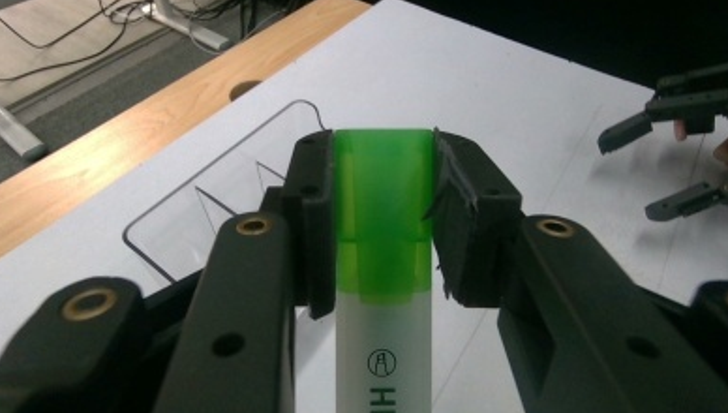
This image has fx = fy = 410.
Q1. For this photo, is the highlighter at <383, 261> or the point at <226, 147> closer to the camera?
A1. I'd say the highlighter at <383, 261>.

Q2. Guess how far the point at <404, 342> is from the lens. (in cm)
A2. Approximately 9 cm.

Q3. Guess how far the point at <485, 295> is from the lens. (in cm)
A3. Roughly 9 cm.

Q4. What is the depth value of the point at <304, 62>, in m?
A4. Depth: 0.45 m.

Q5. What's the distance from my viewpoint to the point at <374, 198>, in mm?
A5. Approximately 89 mm.

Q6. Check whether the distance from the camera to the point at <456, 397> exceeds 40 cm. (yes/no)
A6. no

